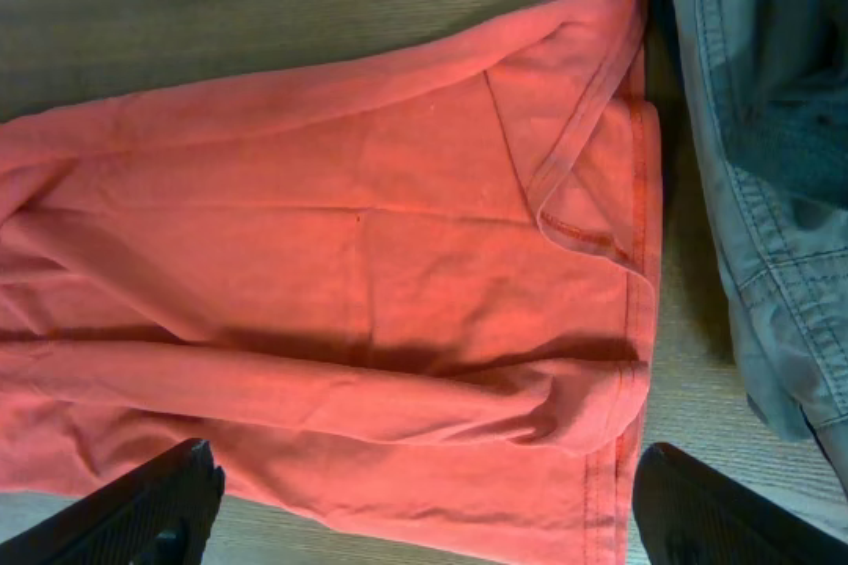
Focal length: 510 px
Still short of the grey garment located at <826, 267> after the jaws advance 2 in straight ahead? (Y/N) Y.
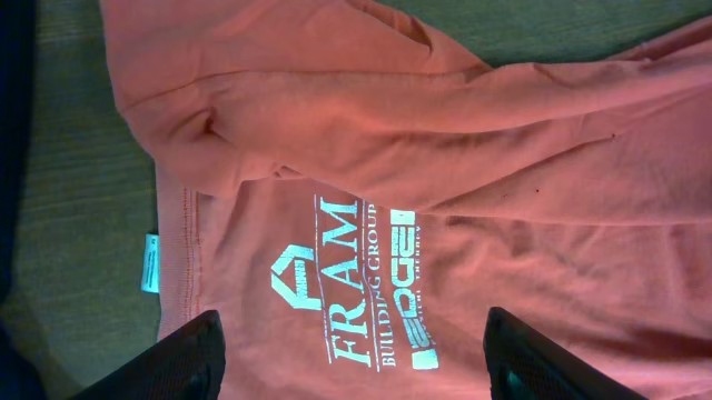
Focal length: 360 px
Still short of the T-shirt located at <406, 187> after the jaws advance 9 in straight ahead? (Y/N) N.
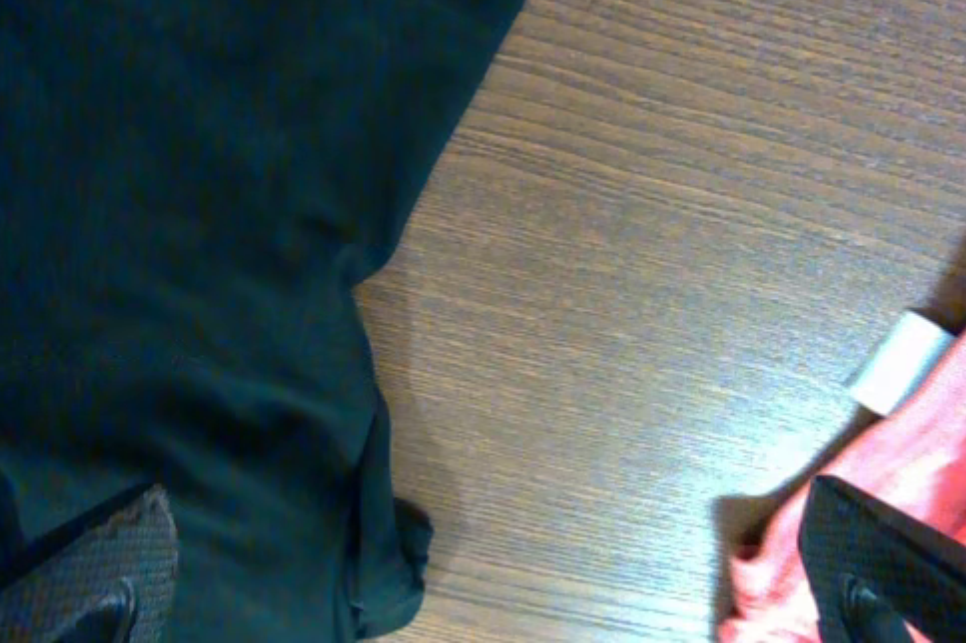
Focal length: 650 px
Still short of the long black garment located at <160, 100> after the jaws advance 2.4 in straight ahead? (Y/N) Y.
